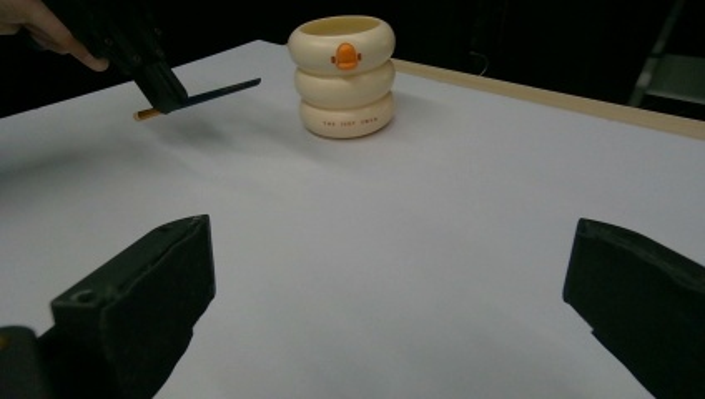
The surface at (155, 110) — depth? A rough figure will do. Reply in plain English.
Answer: 34 cm.
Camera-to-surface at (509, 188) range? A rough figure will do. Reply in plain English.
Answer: Estimated at 29 cm.
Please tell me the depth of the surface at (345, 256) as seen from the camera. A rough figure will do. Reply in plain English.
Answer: The surface at (345, 256) sits about 24 cm away.
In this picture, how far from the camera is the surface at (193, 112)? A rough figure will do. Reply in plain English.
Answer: 46 cm, roughly.
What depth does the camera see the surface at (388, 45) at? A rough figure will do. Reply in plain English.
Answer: It's about 33 cm away.
